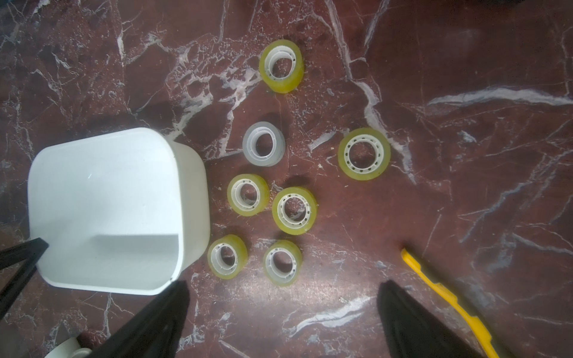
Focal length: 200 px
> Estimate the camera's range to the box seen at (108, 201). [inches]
~12.3in
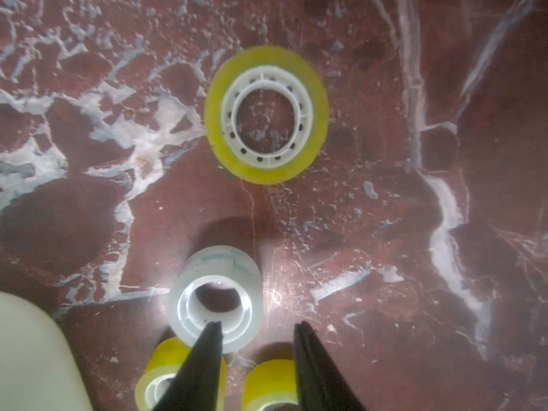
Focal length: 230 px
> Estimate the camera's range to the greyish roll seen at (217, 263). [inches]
~4.1in
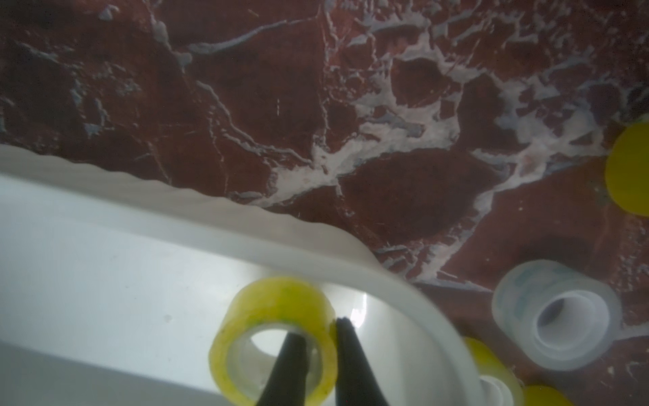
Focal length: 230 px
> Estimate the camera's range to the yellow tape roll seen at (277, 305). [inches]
~3.2in
